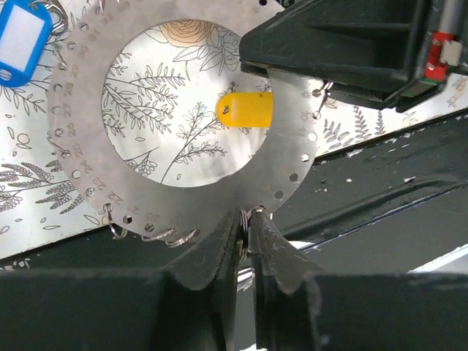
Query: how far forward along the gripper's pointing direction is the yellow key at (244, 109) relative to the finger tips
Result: Around 84 millimeters
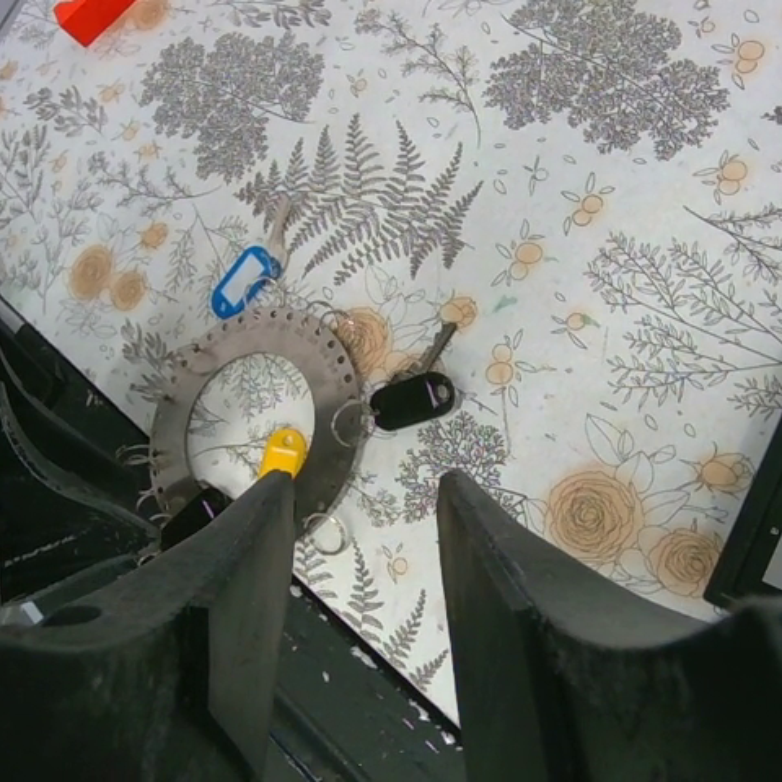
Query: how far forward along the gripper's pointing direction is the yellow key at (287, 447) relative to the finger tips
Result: Around 137 millimeters
